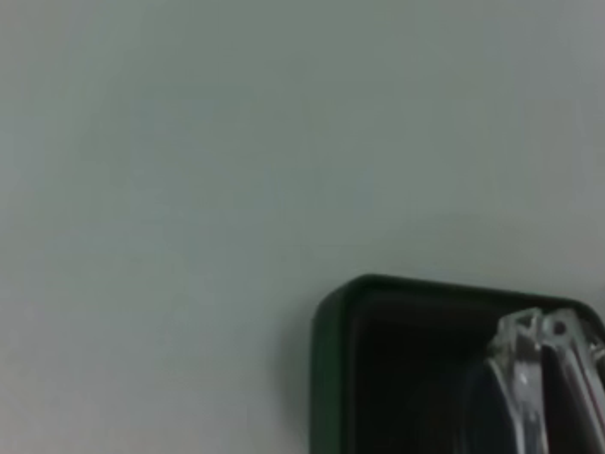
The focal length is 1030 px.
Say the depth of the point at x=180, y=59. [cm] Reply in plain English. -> Relative to the camera, the point at x=180, y=59 sits at a depth of 24.8 cm.
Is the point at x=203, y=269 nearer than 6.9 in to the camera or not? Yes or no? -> no
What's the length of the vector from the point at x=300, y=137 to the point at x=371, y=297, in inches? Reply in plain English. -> Between the point at x=300, y=137 and the point at x=371, y=297, the distance is 1.8 in.
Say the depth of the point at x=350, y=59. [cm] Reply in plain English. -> The camera sees the point at x=350, y=59 at a depth of 26.0 cm.
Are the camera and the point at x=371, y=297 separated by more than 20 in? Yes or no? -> no
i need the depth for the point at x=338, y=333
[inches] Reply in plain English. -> The depth of the point at x=338, y=333 is 8.7 in.
